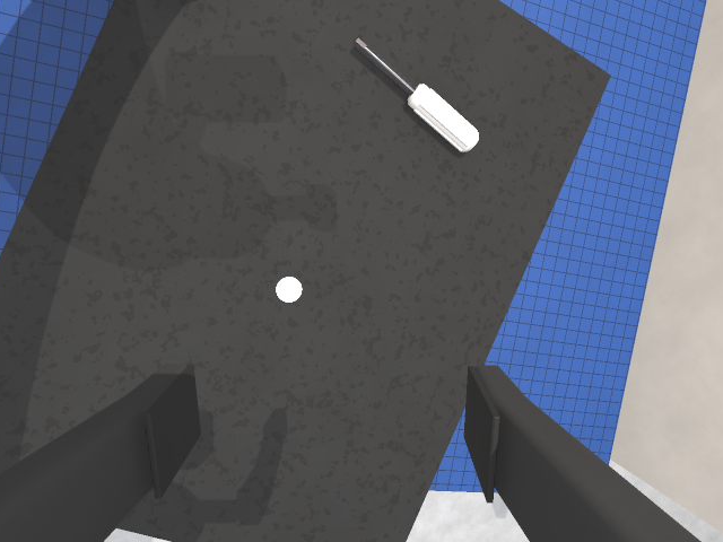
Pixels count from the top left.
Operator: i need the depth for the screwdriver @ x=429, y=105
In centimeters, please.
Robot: 37.9
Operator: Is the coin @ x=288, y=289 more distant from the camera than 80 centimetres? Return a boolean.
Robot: False
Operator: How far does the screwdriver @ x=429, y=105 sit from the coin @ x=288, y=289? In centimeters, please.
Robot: 20.4
